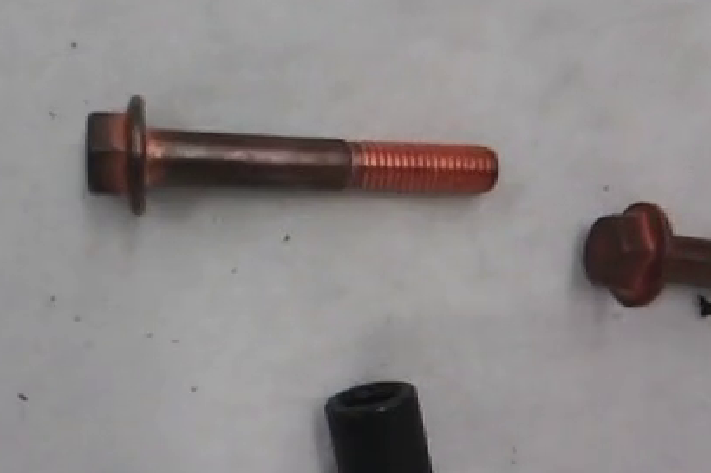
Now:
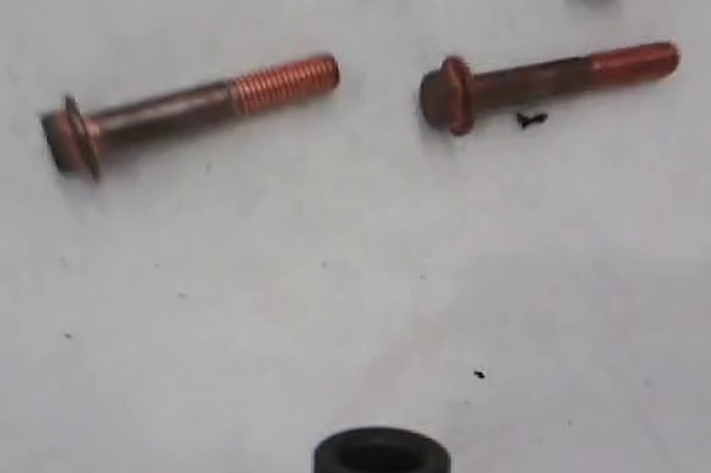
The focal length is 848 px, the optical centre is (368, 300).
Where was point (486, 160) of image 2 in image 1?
[638, 340]
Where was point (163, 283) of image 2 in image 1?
[178, 369]
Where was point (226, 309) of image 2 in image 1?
[246, 425]
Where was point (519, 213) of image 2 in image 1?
[655, 419]
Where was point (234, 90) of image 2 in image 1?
[357, 158]
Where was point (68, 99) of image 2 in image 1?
[135, 103]
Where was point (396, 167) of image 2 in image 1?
[523, 313]
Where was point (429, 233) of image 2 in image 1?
[535, 408]
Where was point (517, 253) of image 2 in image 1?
[635, 467]
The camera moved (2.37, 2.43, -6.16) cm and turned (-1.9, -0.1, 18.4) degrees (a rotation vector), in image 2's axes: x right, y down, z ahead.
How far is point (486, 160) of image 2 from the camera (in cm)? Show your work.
In image 1: (638, 340)
Lens distortion: small
Corrected for the turn = (638, 340) rotated by (1.9, 0.1, -18.4) degrees = (634, 225)
Parallax in x = 634 - 486 = 148 px
Pixels from centre = 634 - 368 = 266 px
Depth = (focal length · move right - pixels from centre · move ahead) / parallax = (848 · 2.37 - 266 · (-6.16)) / 148 = (2009.76 - (-1638.56)) / 148 = 3648.32 / 148 = 24.7 cm
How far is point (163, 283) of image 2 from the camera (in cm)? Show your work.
In image 1: (178, 369)
Lens distortion: small
Corrected for the turn = (178, 369) rotated by (1.9, 0.1, -18.4) degrees = (207, 397)
Parallax in y = 397 - 283 = 114 px
Pixels from centre = 397 - 300 = 97 px
Depth = (focal length · move down - pixels from centre · move ahead) / parallax = (848 · 2.43 - 97 · (-6.16)) / 114 = (2060.64 - (-597.52)) / 114 = 2658.16 / 114 = 23.3 cm
